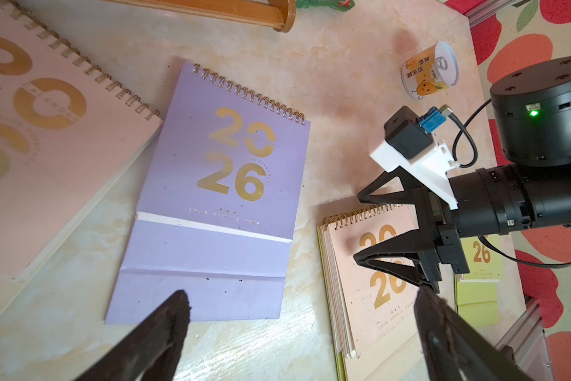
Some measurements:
Give the sideways, vertical and forward/back distances from the fingertips to the pink calendar at pixel (31, 149). In centimeters, please. Reply in plain English. 18.2 centimeters left, 2.5 centimeters up and 8.6 centimeters forward to reach the pink calendar at pixel (31, 149).
Give the sideways, vertical and forward/back distances from the fingertips to the small can at pixel (431, 69). In centimeters, please. Reply in plain English. 21.9 centimeters right, 4.5 centimeters up and 35.1 centimeters forward to reach the small can at pixel (431, 69).
How far ahead of the fingertips is the lilac calendar at pixel (220, 185), measured along the gripper's pointing direction? In centimeters, please. Tell me briefly. About 13.2 centimeters along the axis.
What lateral offset separates the lilac calendar at pixel (220, 185) from the gripper's fingertips? In centimeters, please. Tell me briefly. Roughly 7.5 centimeters left.
